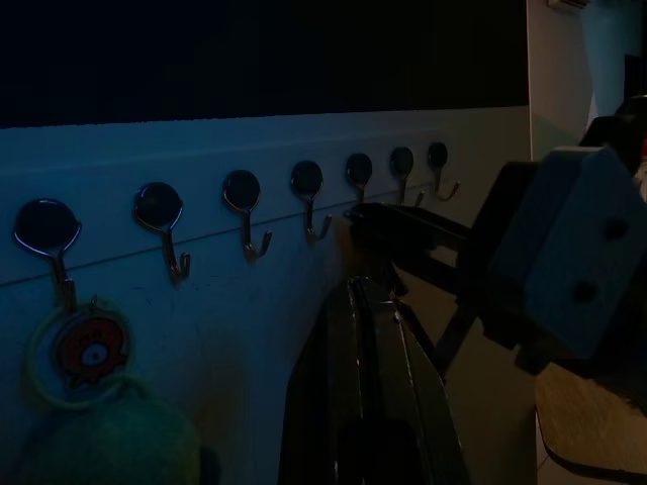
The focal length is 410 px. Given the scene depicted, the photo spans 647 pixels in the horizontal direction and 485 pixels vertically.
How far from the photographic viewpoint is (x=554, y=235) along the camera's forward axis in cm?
10.7

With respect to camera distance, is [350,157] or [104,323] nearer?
[104,323]

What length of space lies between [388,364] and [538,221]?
0.209 ft

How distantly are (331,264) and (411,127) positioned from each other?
0.12m

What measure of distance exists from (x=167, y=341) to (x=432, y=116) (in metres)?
0.23

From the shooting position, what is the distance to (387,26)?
0.26 m

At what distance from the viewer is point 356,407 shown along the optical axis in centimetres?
7.0

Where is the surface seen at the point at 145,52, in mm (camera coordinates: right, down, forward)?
(-72, -78, 163)

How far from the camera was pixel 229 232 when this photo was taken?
196mm

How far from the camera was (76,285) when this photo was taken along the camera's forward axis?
5.99 inches

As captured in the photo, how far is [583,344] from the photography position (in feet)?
0.41

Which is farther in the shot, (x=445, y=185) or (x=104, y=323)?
(x=445, y=185)

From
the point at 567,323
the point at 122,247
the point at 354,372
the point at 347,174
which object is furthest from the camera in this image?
the point at 347,174

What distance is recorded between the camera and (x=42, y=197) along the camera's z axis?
0.14 m

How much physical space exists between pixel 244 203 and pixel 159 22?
84mm

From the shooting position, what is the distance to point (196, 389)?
19.1 centimetres

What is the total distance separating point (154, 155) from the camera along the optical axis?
0.17m

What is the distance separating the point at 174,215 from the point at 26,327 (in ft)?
0.22

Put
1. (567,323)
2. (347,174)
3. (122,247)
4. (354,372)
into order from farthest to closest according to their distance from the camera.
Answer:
(347,174), (122,247), (567,323), (354,372)

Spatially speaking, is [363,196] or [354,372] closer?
[354,372]

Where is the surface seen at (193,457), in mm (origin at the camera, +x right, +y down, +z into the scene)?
(-49, 81, 151)

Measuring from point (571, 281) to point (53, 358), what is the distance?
17.7 cm

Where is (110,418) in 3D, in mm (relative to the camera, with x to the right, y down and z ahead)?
(-76, 63, 144)
